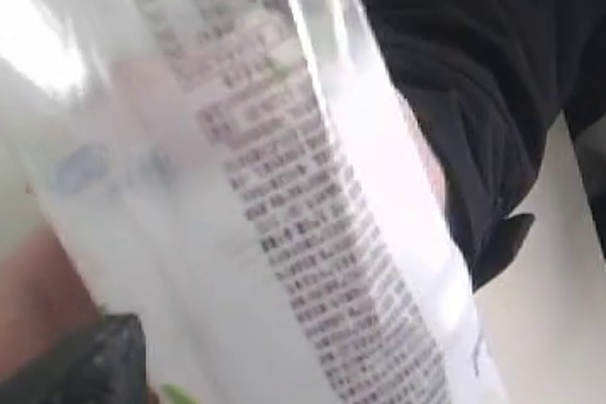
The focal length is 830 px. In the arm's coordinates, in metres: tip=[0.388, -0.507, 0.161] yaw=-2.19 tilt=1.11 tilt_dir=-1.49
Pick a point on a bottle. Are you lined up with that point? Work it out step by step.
Bottle: at (287, 263)
Where the gripper would land if lowered vertically: (391, 378)
Gap right in the picture ≈ -0.018 m
Gap up in the picture ≈ 0.015 m
Picture right, in the arm's axes = (cos(yaw), sin(yaw)) = (cos(-2.19), sin(-2.19)) = (-0.580, -0.814)
Picture up, in the arm's axes = (-sin(yaw), cos(yaw)) = (0.814, -0.580)
Move = gap right × picture right + gap up × picture up = -0.018 × (-0.580, -0.814) + 0.015 × (0.814, -0.580) = (0.023, 0.006) m
Goal = tip + move = (0.388, -0.507) + (0.023, 0.006) = (0.411, -0.501) m
Distance to move = √(0.023² + 0.006²) = 0.024 m
Lined up (within 0.02 m)? 0.024 ≥ 0.02, so no
